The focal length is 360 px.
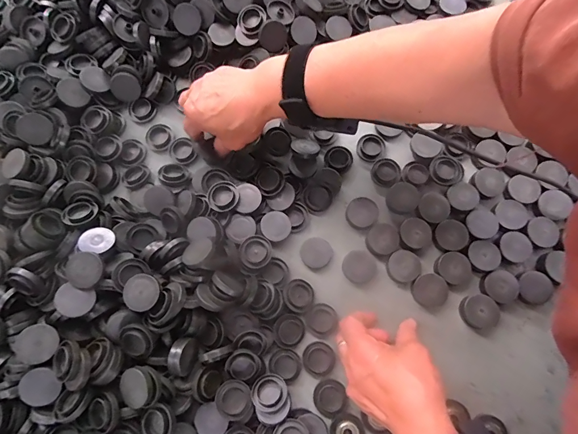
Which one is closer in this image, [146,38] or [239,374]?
[239,374]

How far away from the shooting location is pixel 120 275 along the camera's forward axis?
1.084 feet

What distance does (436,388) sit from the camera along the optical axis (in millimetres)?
286

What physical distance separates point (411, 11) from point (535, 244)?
0.314 metres

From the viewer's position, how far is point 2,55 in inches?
15.98

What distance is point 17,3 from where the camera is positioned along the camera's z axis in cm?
45.0

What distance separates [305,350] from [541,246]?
0.267 meters

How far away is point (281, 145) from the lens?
407 millimetres

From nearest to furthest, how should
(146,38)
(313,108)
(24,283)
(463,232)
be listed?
(313,108)
(24,283)
(463,232)
(146,38)

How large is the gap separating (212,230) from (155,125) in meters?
0.156

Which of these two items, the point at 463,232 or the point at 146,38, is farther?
the point at 146,38

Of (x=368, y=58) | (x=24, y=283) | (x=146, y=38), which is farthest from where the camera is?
(x=146, y=38)

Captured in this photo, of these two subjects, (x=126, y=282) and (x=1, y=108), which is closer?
(x=126, y=282)

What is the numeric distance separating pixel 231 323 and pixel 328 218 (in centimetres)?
15.2

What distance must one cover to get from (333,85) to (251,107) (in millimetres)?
78

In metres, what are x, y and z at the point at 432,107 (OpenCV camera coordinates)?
(0.105, -0.080, 0.259)

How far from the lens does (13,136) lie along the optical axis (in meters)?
0.386

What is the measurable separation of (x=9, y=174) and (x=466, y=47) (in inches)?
17.15

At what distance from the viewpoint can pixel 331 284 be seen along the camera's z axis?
0.378 meters

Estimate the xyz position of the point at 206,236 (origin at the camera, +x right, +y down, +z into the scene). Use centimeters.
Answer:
(-8.3, 1.9, 36.0)

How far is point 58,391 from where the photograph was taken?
1.021 ft

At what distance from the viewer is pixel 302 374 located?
1.168 feet

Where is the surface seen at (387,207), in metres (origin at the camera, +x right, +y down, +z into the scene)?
(0.109, -0.011, 0.396)
